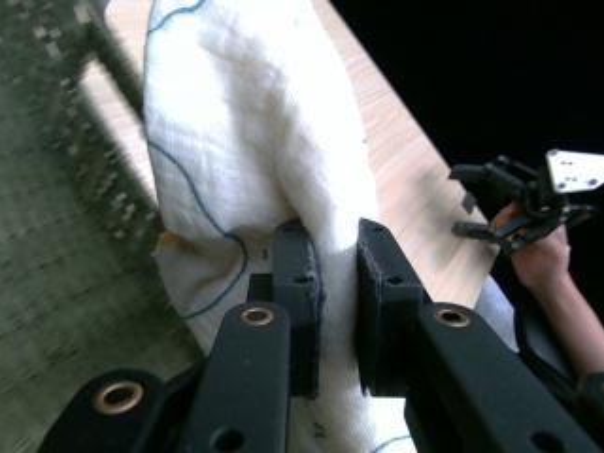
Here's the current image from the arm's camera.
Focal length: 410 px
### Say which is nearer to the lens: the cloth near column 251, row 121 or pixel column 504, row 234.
The cloth near column 251, row 121

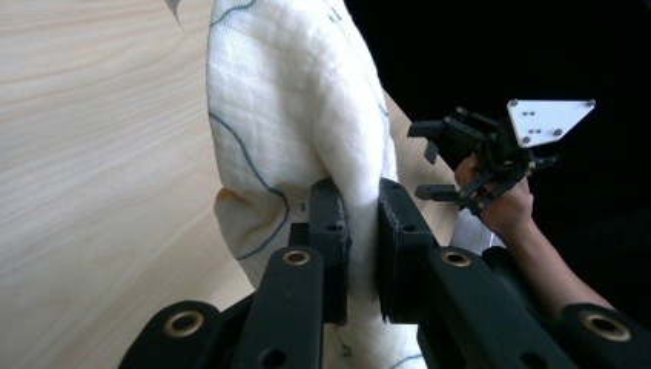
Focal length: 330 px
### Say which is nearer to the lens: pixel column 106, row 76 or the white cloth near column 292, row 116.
The white cloth near column 292, row 116

